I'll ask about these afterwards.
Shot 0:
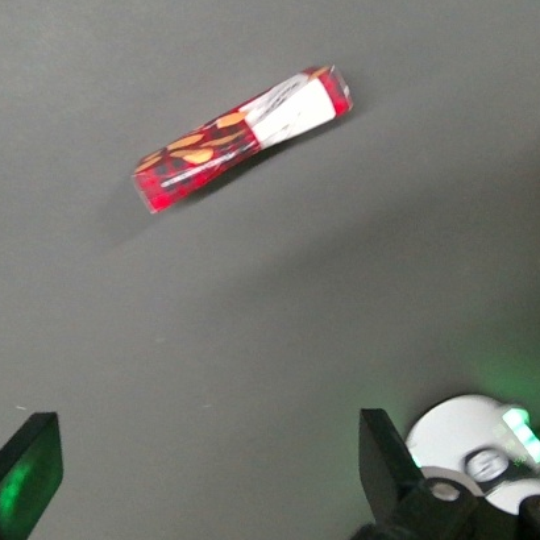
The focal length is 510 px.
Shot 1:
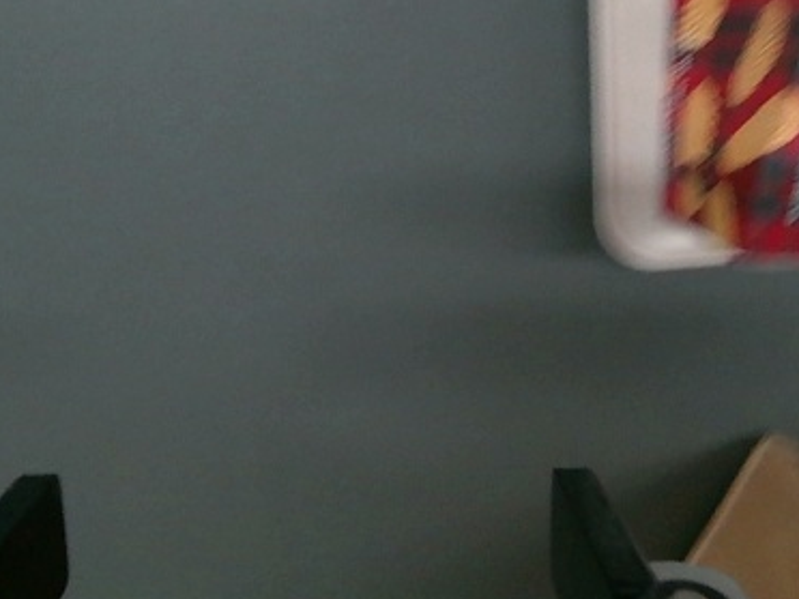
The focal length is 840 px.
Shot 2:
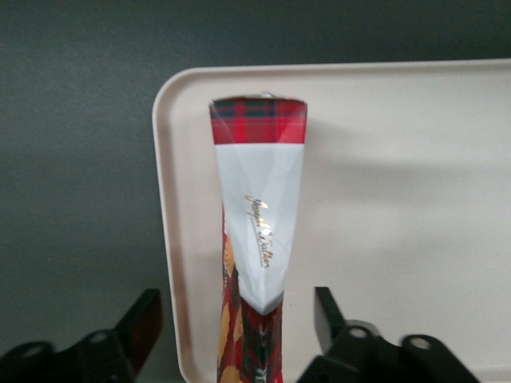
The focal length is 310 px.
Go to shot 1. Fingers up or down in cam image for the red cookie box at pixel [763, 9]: up
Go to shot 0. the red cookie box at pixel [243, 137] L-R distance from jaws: 1.3 centimetres right
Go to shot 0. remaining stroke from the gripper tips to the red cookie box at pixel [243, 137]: 32.1 centimetres
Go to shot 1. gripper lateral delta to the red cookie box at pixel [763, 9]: 19.0 centimetres right
